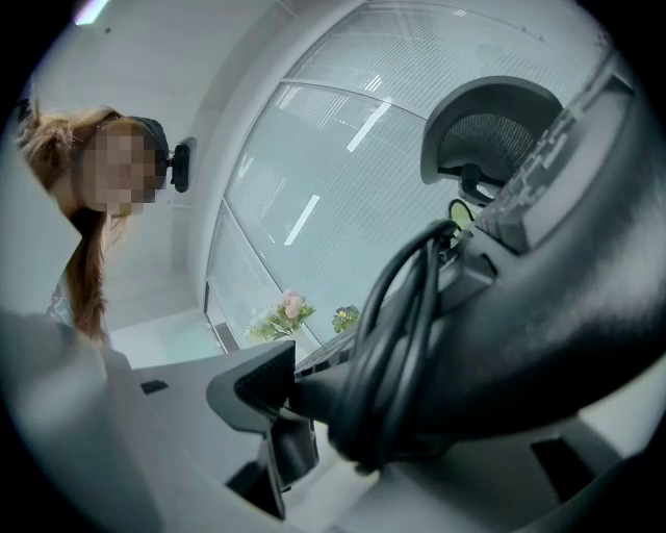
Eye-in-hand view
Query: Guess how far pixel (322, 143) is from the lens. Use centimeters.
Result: approx. 62.5 centimeters
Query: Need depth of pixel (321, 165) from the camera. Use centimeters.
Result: approx. 64.8 centimeters
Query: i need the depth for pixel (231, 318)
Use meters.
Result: approx. 1.388 meters
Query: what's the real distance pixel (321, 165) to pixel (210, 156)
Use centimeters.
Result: approx. 151.5 centimeters
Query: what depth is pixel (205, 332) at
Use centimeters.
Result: approx. 182.2 centimeters
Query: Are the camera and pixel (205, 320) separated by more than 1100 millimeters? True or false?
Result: true
